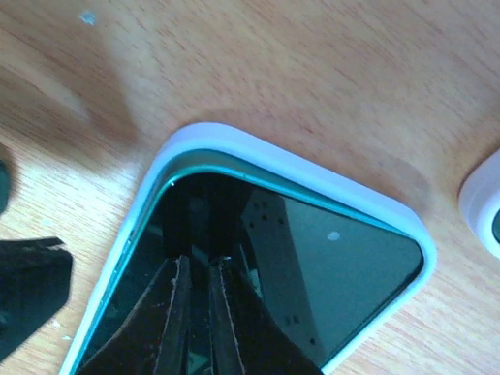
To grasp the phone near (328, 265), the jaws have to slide right.
